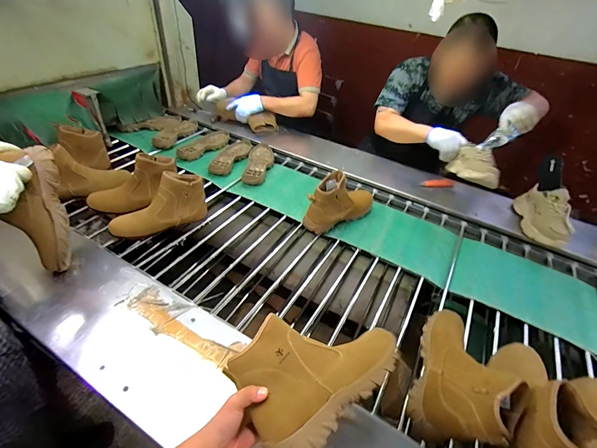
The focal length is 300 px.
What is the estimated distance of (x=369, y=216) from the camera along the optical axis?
1.129 metres

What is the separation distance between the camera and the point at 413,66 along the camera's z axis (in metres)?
1.301

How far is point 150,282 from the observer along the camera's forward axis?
0.773m

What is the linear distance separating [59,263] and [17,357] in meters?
0.214

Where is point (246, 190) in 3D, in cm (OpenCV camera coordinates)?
(-20.0, -12.8, 117.8)

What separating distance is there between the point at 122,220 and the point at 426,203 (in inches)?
42.78

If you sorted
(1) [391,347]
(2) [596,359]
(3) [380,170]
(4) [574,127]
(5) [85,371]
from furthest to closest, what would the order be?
(4) [574,127] > (3) [380,170] > (2) [596,359] > (5) [85,371] > (1) [391,347]

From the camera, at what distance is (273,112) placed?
5.081 ft

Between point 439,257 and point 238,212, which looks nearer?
point 439,257

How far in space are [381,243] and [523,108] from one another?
693 mm

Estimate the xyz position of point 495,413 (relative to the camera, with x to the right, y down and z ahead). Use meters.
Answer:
(0.334, 0.320, 0.518)

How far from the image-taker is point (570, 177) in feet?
6.987

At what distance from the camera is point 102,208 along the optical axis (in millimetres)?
967

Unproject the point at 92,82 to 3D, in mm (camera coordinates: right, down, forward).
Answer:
(-785, -540, 1164)

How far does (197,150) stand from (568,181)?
8.109ft

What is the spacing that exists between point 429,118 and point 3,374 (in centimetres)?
160.2

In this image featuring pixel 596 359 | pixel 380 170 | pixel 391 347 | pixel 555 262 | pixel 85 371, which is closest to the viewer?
pixel 391 347

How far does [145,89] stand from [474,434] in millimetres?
1677

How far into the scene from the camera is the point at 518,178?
2282mm

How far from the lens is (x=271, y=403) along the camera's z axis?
0.453 m

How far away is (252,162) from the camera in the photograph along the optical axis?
130.3 centimetres

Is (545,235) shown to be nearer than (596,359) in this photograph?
No

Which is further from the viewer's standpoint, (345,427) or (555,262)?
(555,262)
